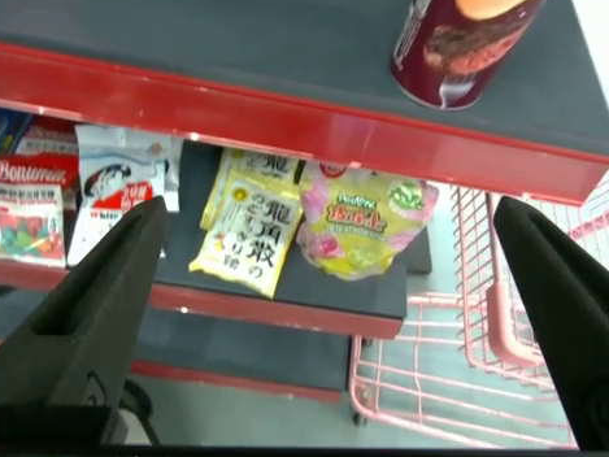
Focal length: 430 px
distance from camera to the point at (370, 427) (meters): 1.024
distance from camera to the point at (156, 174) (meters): 0.652
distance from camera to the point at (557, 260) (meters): 0.098
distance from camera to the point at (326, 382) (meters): 0.983
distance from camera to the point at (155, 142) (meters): 0.676
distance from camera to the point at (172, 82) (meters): 0.265
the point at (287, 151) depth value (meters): 0.291
